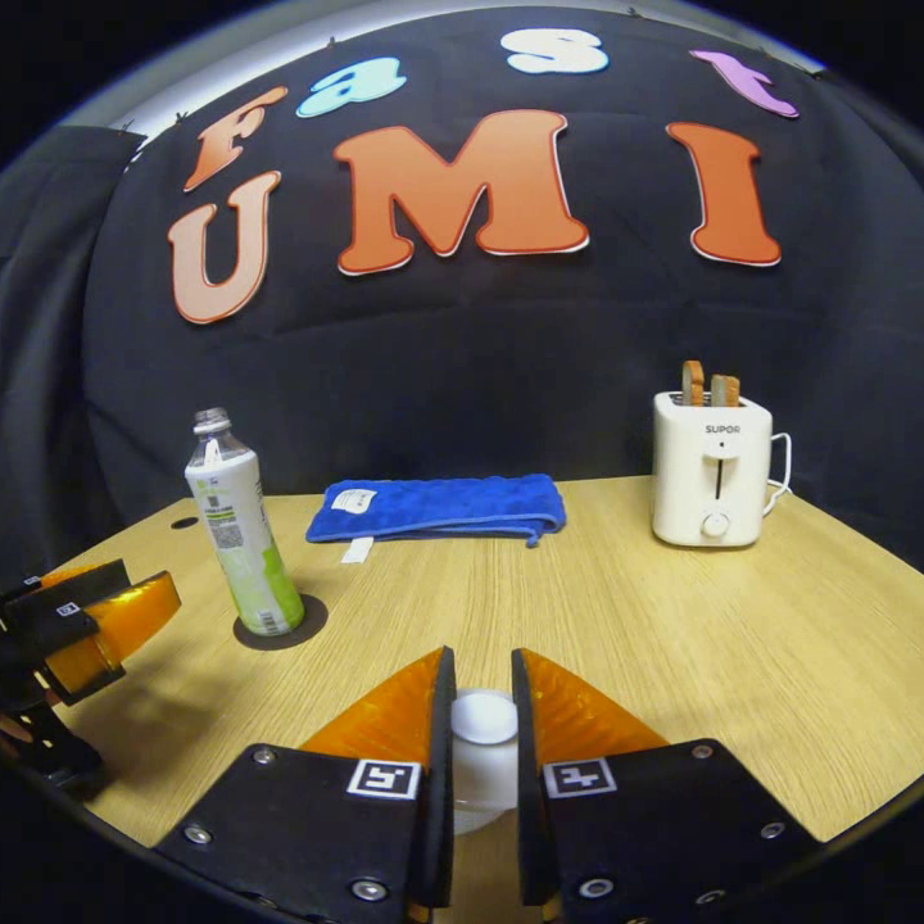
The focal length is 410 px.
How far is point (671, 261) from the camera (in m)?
0.520
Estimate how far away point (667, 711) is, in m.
0.206
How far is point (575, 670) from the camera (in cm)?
26.8
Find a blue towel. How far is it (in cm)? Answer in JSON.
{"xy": [453, 504], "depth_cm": 57.4}
